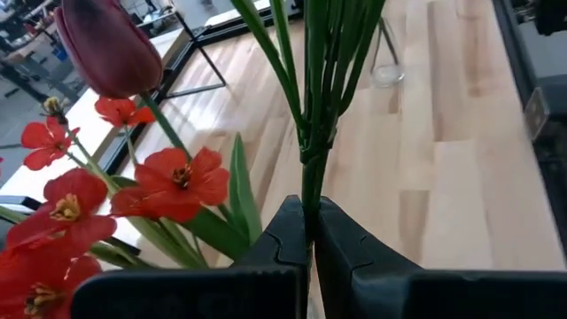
Quick check: how far is the point at (522, 262) from the point at (354, 177)?
(A) 9.2 cm
(B) 18.4 cm
B
Is the point at (463, 234) more distant from the camera than 61 cm?
(A) Yes
(B) No
B
How far is the point at (378, 107) from where the picture was taken?
(A) 88.4 cm
(B) 20.8 cm
(C) 42.9 cm
(D) 182.0 cm
C
What depth would a depth sensor at the camera report for the point at (196, 104)?
(A) 66.4 cm
(B) 30.7 cm
A
Farther one, the point at (522, 262) or the point at (16, 89)?
(A) the point at (16, 89)
(B) the point at (522, 262)
A
